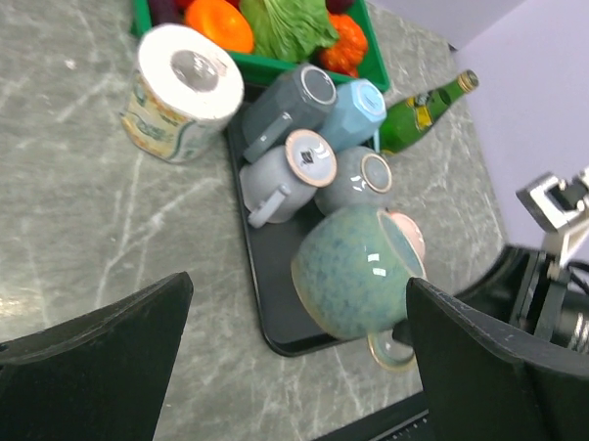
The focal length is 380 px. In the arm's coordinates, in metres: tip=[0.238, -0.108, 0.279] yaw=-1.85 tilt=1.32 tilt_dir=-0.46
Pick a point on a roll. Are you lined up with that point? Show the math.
Roll: pixel (186, 95)
Where the gripper would land if it went straight down: (140, 342)
Offset right in the image ≈ -0.018 m (as if seen from straight overhead; perspective puts the point's pixel right of the landing spot)
Offset up in the image ≈ 0.208 m
Image right, in the arm's axes = (cos(yaw), sin(yaw)) = (cos(-1.85), sin(-1.85)) = (-0.276, -0.961)
Image up, in the arm's axes = (-sin(yaw), cos(yaw)) = (0.961, -0.276)
Move = offset right × image right + offset up × image up = -0.018 × (-0.276, -0.961) + 0.208 × (0.961, -0.276) = (0.205, -0.040) m
Goal = tip + move = (0.238, -0.108) + (0.205, -0.040) = (0.443, -0.148) m
Length of the move = √(0.205² + (-0.040)²) = 0.209 m
Lined up (within 0.02 m)? 0.209 ≥ 0.02, so no
